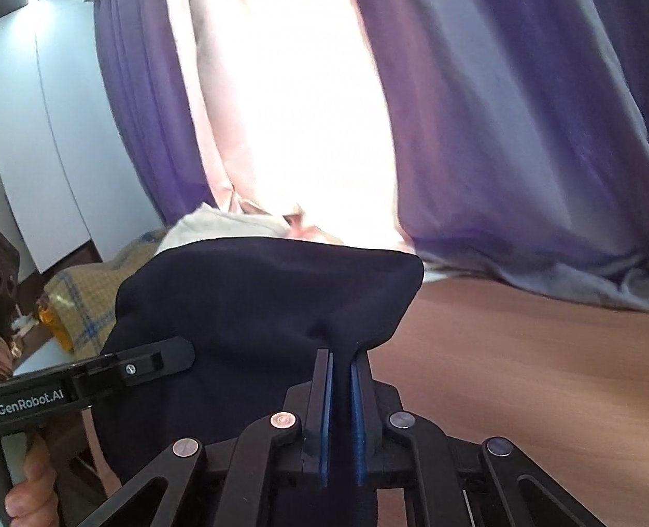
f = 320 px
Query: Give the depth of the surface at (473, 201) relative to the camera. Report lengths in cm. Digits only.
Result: 39.6
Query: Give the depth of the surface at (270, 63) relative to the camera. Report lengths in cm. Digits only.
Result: 46.7
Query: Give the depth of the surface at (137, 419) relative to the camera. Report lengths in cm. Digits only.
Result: 12.5
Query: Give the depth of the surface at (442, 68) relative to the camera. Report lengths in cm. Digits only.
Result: 30.7
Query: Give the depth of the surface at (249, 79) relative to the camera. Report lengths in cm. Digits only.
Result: 48.9
